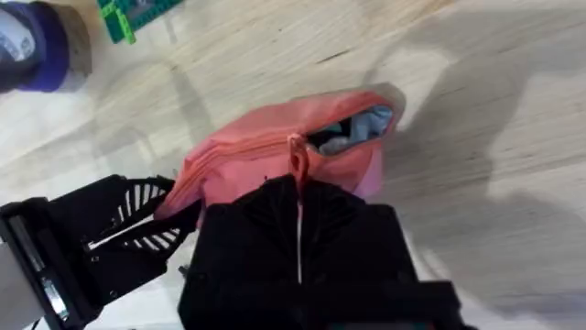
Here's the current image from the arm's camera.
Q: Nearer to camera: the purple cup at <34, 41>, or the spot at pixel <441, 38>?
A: The spot at pixel <441, 38>, by the look of it.
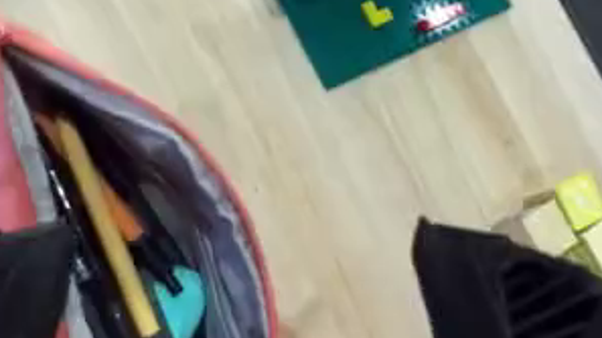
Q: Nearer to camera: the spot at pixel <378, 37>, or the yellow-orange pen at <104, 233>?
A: The yellow-orange pen at <104, 233>, by the look of it.
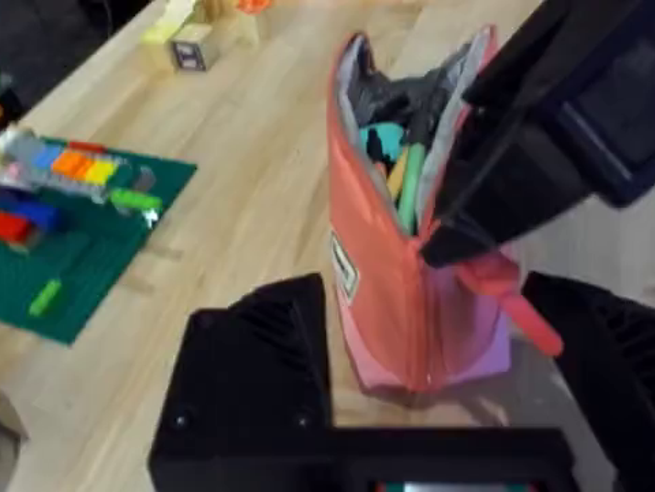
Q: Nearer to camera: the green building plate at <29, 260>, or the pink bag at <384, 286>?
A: The pink bag, by the look of it.
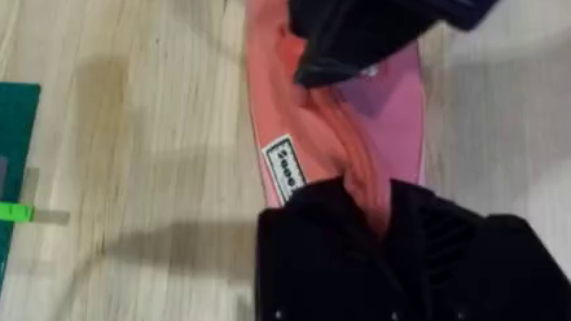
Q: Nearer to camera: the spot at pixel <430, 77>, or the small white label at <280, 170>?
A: The small white label at <280, 170>, by the look of it.
